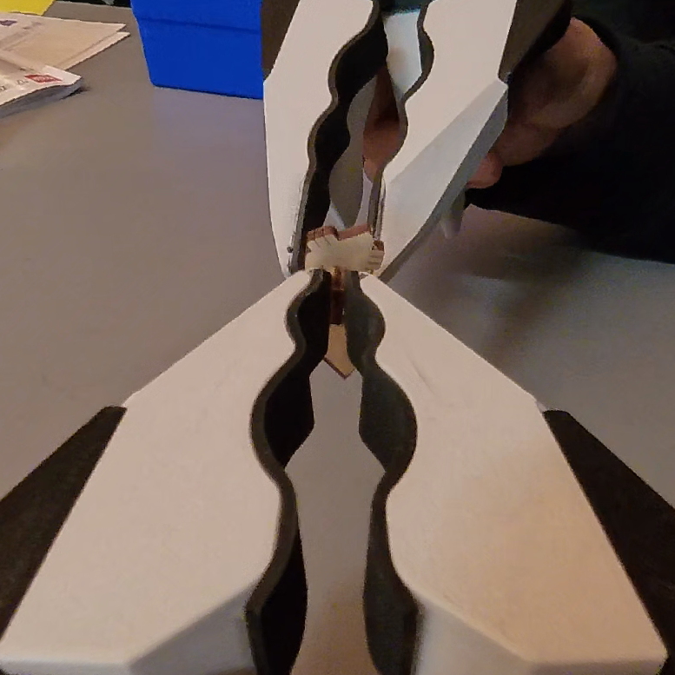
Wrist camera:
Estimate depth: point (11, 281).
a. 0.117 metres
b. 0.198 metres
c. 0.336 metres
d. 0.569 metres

c

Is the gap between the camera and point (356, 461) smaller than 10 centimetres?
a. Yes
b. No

b

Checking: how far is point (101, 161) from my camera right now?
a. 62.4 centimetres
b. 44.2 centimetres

b

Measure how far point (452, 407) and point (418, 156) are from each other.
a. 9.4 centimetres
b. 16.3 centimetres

a

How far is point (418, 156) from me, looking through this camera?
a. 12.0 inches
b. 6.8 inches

b

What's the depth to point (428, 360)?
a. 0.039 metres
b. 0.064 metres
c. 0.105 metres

c

